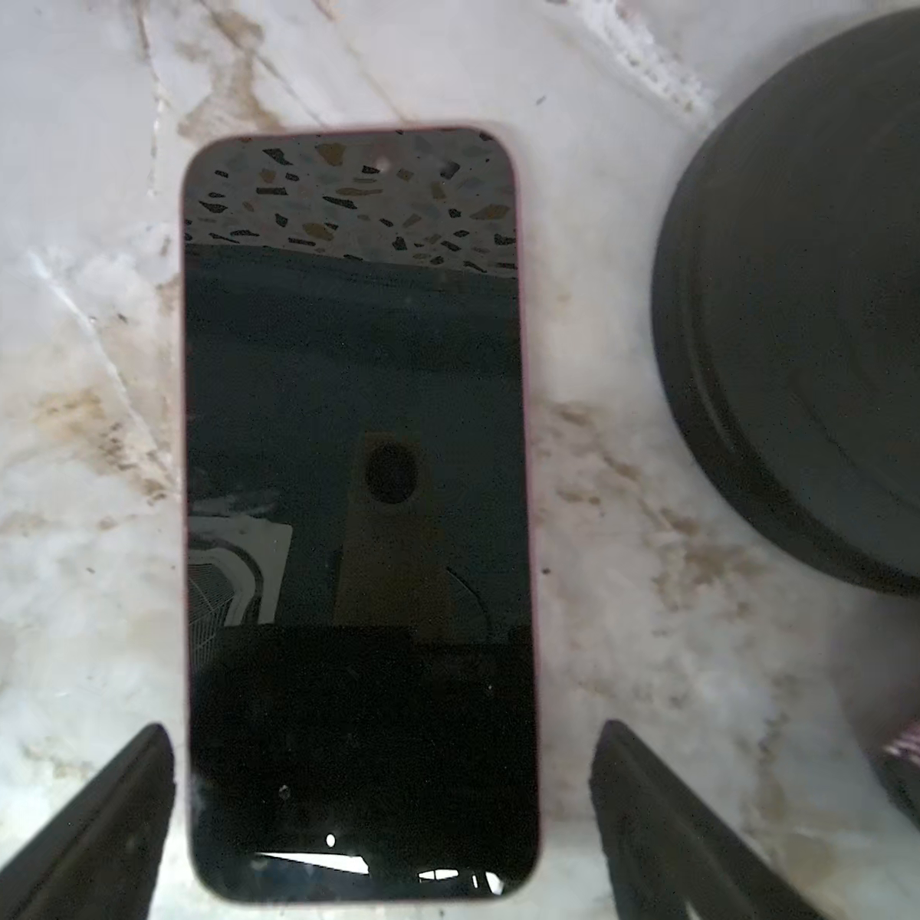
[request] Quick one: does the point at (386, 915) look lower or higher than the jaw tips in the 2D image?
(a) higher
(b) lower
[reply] (b) lower
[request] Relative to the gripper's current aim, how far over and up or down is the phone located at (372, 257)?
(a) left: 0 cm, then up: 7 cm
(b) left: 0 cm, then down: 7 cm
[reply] (a) left: 0 cm, then up: 7 cm
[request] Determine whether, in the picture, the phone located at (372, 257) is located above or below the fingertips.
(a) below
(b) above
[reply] (b) above
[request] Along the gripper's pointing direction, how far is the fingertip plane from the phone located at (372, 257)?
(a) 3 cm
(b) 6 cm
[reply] (b) 6 cm
